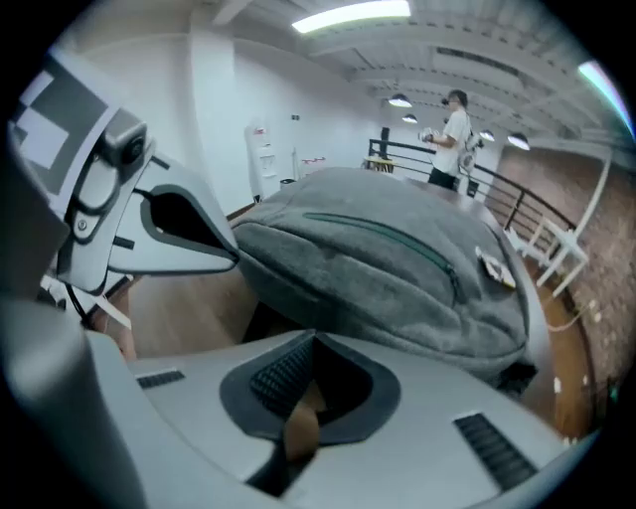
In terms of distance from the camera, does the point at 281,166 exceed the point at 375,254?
yes
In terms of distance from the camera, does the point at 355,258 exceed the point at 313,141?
no
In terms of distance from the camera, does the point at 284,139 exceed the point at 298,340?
yes
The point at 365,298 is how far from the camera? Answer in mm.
106 millimetres
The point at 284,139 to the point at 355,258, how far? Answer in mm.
2949 millimetres
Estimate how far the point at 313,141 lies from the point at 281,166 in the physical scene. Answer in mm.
967 millimetres
